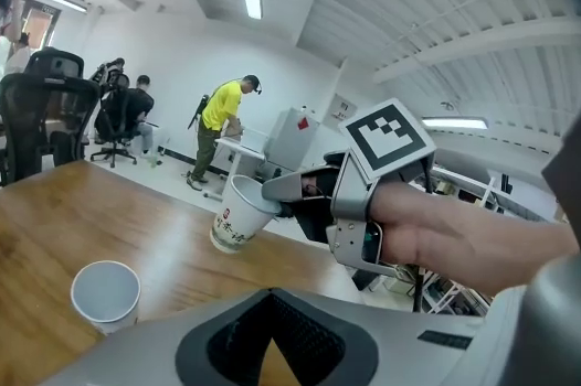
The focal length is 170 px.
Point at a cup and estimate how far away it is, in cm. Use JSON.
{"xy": [246, 212], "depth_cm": 18.4}
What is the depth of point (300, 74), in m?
2.455
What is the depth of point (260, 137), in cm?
202.8
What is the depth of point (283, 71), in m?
2.427
